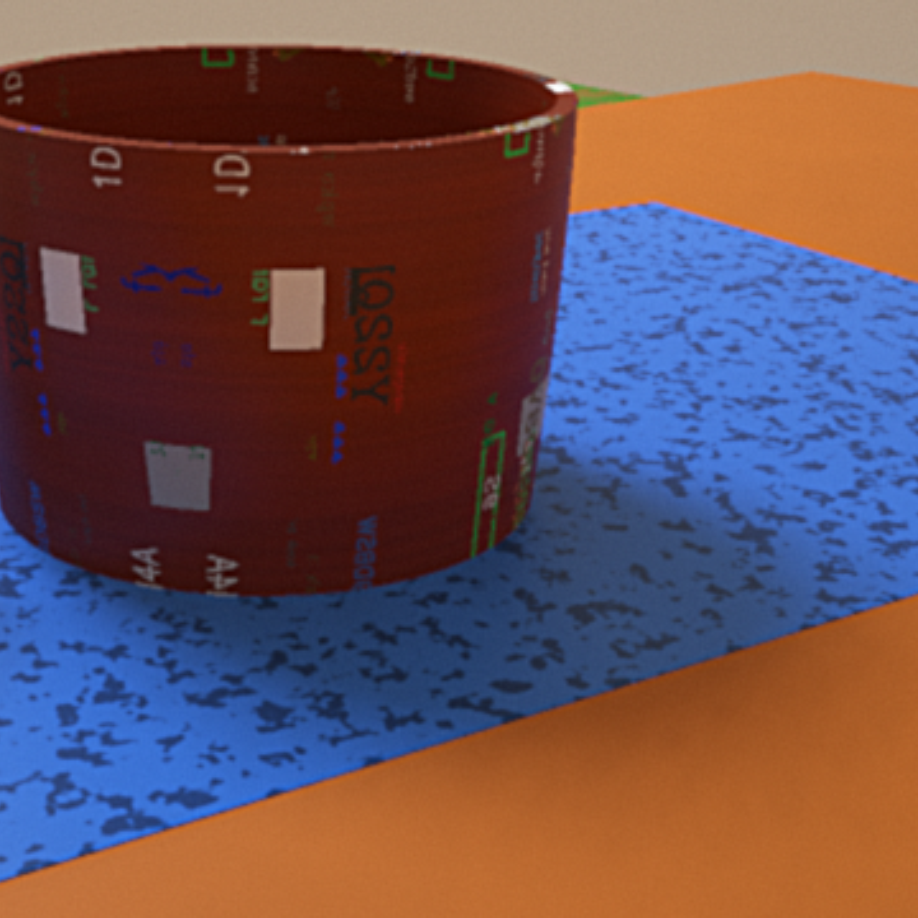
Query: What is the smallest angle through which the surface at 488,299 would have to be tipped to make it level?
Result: 87°.
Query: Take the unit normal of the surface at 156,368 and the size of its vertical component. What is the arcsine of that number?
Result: 3°.
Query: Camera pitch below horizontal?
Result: 21°.
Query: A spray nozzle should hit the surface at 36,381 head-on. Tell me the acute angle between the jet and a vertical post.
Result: 86°.
